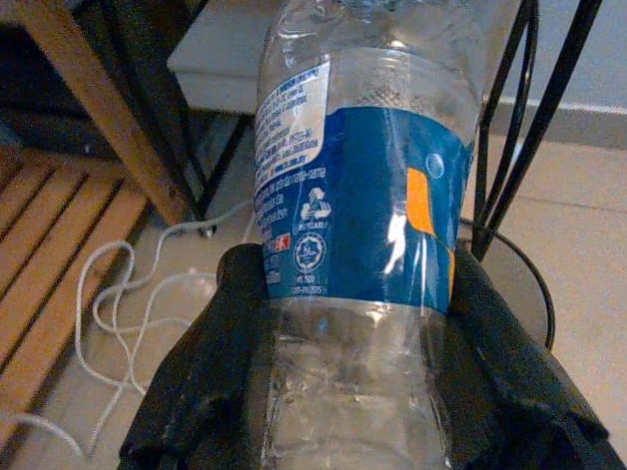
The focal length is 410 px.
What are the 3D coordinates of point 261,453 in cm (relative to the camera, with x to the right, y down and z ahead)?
(-0.9, 3.9, 7.3)

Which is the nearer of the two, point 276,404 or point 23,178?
point 276,404

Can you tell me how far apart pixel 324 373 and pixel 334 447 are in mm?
13

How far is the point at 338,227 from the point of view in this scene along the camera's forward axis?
0.068 metres

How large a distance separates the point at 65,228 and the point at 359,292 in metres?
0.860

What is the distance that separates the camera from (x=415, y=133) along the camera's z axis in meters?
0.071

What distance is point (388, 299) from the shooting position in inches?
2.62

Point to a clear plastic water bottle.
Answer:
(360, 185)

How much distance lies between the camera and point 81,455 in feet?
2.211

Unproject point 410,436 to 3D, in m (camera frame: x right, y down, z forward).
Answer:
(0.017, 0.035, 0.069)

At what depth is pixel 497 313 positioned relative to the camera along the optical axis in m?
0.066

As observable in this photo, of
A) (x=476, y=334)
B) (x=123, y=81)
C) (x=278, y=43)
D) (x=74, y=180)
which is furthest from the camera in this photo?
(x=74, y=180)

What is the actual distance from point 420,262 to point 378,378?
0.021 m

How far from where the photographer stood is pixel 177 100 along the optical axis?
0.706m

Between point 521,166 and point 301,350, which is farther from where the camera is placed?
point 521,166

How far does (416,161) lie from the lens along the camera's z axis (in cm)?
7.0

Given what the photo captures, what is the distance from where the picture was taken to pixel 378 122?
71 millimetres

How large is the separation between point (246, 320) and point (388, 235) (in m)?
0.028
